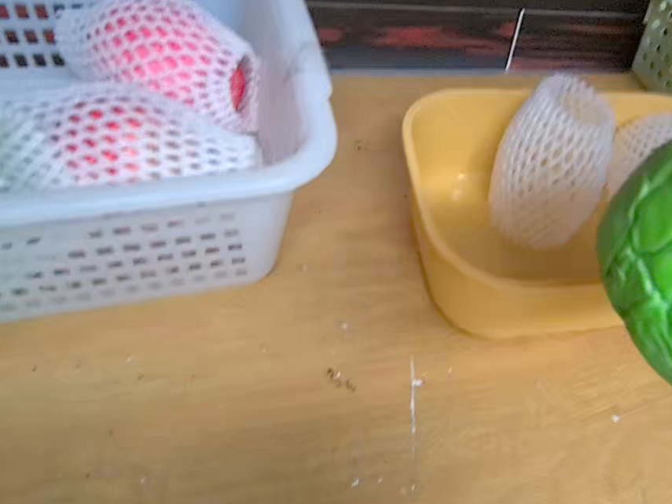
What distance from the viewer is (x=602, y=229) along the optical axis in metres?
0.134

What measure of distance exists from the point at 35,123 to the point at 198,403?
141 millimetres

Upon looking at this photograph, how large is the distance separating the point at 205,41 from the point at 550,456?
296 millimetres

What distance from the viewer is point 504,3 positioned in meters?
0.470

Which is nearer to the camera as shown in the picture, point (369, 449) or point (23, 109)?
point (369, 449)

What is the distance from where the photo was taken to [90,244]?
263mm

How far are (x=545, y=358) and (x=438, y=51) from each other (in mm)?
311

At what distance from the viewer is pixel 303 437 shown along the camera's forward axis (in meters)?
0.271

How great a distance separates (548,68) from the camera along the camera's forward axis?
52.2 cm

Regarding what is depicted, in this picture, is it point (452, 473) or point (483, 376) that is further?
point (483, 376)

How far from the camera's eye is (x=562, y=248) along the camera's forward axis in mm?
343

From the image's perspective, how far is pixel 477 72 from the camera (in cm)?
51.4

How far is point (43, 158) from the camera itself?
0.288 m

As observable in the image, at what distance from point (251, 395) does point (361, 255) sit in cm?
10.8

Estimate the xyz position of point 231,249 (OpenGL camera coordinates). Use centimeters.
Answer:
(-4.9, 0.0, -29.0)

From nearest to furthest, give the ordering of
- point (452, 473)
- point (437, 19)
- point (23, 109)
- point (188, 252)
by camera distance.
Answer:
point (452, 473), point (188, 252), point (23, 109), point (437, 19)

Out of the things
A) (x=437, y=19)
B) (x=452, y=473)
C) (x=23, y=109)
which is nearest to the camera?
(x=452, y=473)

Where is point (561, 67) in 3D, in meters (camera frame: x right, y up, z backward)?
(0.234, 0.179, -0.524)

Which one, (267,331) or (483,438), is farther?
(267,331)

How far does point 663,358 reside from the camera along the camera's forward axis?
0.116 m

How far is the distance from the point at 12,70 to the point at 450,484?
0.381m

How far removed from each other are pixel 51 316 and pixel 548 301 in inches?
10.35

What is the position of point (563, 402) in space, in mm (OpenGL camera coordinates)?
(130, -81, -276)
